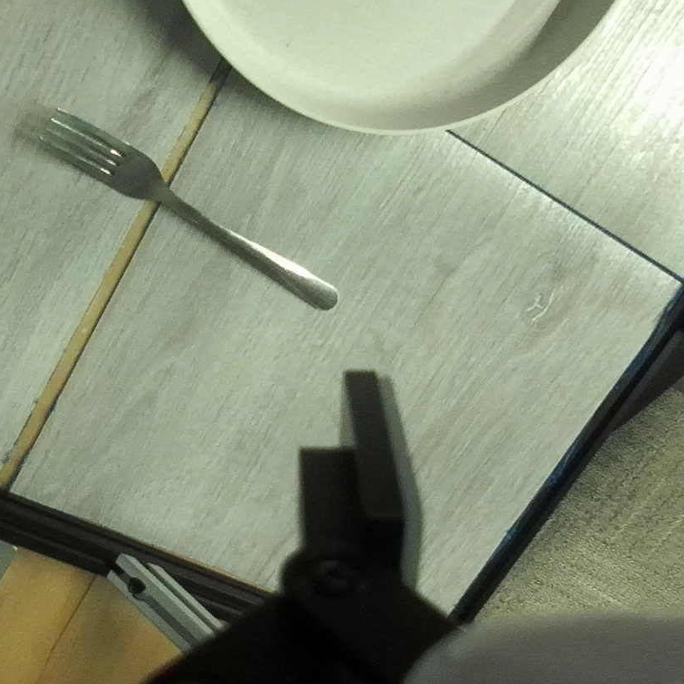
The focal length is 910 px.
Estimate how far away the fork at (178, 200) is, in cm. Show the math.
Real size ≈ 17.8 cm
Endpoints: (46, 123), (338, 294)
Size in the image = √((338 - 46)² + (294 - 123)²) = 338 px
Distance = focal length × real size / size in the image = 910 × 17.8 / 338 = 47.9 cm
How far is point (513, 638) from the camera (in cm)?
7.8
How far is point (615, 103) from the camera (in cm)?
49.6
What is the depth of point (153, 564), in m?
0.55
